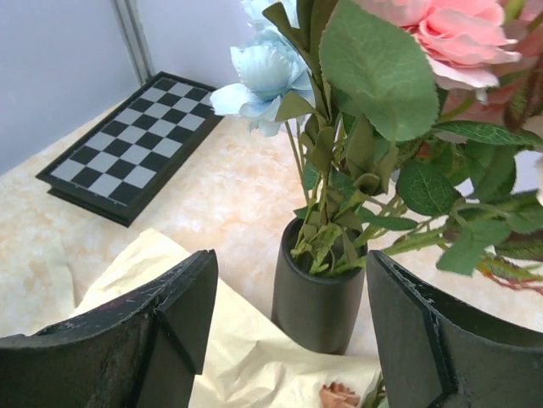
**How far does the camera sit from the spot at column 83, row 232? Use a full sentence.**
The spot at column 83, row 232 lies at roughly 56.2 cm from the camera.

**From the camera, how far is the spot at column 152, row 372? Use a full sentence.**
As far as I can tell, the spot at column 152, row 372 is 8.5 cm from the camera.

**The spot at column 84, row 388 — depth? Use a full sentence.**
The photo places the spot at column 84, row 388 at a depth of 5.9 cm.

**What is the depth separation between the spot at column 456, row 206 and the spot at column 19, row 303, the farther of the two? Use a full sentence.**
The camera's distance to the spot at column 19, row 303 is greater than its distance to the spot at column 456, row 206 by 33.2 cm.

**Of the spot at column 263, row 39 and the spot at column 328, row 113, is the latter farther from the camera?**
No.

